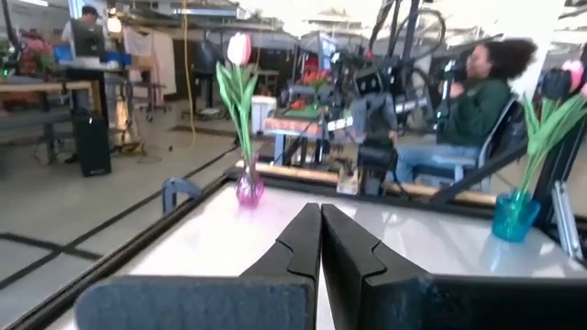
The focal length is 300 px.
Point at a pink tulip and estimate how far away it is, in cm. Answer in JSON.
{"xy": [239, 45], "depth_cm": 48.6}
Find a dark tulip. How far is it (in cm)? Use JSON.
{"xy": [557, 78], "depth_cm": 42.8}
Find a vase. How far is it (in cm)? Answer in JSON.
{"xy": [516, 207], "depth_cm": 55.8}
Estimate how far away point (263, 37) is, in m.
5.044
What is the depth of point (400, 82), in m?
0.535
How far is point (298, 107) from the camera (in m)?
2.266
